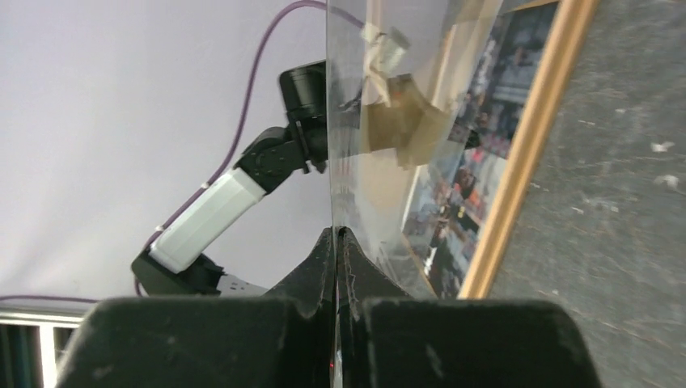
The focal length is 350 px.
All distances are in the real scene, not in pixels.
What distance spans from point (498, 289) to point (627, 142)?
0.650ft

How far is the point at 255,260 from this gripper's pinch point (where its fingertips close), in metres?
0.78

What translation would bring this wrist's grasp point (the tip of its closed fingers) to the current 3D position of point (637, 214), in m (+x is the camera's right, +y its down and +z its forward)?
(0.211, -0.003, 0.095)

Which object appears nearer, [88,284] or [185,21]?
[185,21]

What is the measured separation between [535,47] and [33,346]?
2817mm

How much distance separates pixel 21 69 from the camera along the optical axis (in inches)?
27.24

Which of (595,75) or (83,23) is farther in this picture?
(83,23)

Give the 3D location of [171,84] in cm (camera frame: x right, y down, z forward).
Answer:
(-35.4, -23.2, 72.7)

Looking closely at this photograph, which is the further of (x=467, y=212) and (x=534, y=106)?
(x=467, y=212)

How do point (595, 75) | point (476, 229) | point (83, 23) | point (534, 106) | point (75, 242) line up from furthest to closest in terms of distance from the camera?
point (75, 242)
point (83, 23)
point (476, 229)
point (534, 106)
point (595, 75)

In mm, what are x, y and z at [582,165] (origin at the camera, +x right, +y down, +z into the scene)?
(207, -26, 298)

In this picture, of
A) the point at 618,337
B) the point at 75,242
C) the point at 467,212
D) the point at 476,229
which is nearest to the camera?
the point at 618,337

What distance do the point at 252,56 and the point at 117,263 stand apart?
0.58 meters

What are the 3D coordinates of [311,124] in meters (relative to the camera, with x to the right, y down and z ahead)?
(-0.035, -0.084, 0.420)

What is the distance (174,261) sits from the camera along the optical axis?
471 millimetres

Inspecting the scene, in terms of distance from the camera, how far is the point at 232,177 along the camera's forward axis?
0.43 meters

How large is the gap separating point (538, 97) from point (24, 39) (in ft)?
2.95

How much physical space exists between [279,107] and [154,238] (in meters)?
0.40

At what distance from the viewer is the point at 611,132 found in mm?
274

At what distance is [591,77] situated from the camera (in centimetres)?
30.0

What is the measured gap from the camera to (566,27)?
0.32 metres

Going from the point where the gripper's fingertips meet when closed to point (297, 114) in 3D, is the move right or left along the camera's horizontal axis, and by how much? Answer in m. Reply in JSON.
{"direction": "left", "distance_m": 0.050}

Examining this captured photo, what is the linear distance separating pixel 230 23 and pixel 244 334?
31.14 inches

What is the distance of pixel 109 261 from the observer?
2.719 ft

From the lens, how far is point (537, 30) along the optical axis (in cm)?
37.6

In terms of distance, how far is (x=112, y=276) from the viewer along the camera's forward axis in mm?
841

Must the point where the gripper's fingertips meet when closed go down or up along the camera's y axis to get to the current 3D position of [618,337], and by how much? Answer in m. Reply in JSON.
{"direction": "down", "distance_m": 0.085}
